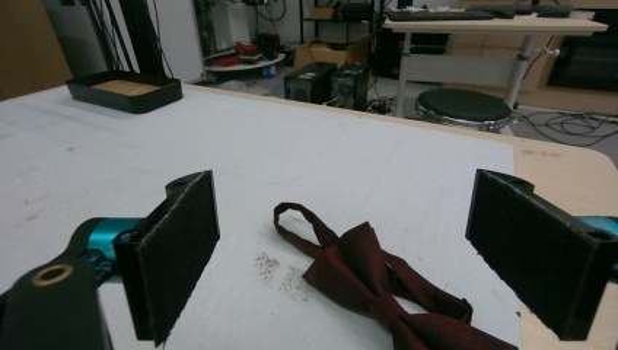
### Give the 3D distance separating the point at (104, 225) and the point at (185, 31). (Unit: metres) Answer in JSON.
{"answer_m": 2.753}

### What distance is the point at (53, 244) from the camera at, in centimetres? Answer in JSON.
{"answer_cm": 25.3}

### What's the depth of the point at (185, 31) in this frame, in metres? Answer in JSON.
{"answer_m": 2.424}

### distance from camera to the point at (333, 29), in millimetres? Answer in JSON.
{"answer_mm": 3308}

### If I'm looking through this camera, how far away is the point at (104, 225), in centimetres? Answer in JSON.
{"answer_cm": 7.4}

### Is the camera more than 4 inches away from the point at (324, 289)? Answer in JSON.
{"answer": true}

